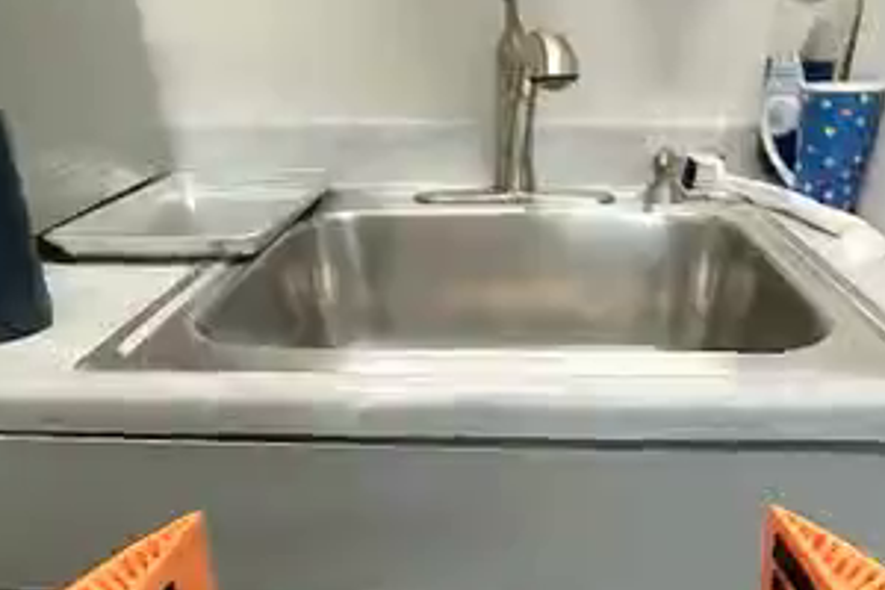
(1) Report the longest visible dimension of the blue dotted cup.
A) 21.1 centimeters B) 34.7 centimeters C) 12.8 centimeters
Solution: C
